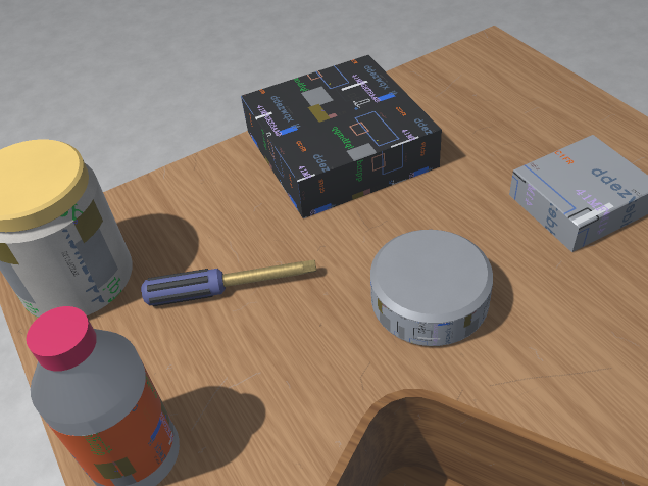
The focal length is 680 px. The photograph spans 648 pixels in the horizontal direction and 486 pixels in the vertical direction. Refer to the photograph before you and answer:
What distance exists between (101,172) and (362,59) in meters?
1.64

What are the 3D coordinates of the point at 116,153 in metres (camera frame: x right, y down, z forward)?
(-0.659, -0.284, 2.163)

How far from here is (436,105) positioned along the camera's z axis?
2.141ft

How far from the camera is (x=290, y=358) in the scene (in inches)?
18.49

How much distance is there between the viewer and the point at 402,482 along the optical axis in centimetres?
40.1

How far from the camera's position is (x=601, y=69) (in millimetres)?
2265

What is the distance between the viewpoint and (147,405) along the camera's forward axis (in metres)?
0.38

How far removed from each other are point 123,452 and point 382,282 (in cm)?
19.6

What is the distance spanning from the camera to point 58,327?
0.34 m

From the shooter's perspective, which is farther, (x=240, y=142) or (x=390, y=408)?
(x=240, y=142)

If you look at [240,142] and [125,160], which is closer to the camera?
[240,142]

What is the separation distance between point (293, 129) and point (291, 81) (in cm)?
7.2

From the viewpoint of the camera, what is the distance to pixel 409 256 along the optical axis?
0.48m

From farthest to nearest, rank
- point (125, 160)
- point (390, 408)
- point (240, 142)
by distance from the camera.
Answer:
point (125, 160) > point (240, 142) > point (390, 408)

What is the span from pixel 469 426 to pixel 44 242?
29.1 cm

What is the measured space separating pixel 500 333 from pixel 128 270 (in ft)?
0.92

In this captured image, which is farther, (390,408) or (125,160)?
(125,160)

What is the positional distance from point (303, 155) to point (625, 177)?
0.25m

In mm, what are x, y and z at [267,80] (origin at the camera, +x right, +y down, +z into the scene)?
(-197, -572, 2379)

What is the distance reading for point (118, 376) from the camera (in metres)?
0.35

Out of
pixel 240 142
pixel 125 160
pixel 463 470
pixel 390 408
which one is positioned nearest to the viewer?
pixel 390 408

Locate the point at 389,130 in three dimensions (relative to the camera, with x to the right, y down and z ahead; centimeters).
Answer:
(5.5, -9.4, 56.4)

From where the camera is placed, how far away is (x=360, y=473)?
1.167ft
